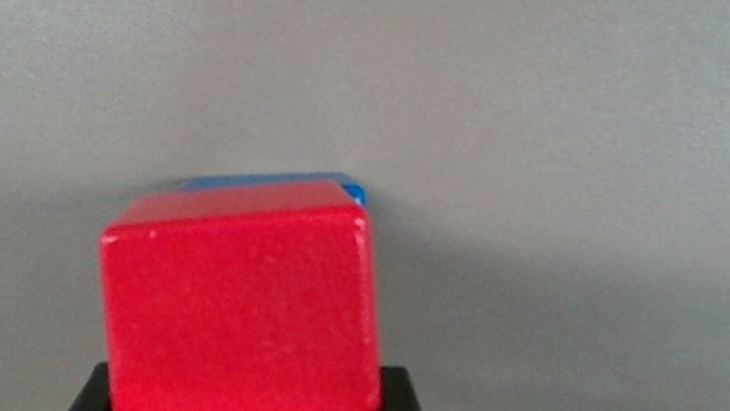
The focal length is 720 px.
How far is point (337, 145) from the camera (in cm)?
22.6
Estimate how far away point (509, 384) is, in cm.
23.0
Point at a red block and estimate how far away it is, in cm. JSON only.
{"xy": [236, 289], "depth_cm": 13.1}
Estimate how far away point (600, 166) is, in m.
0.230
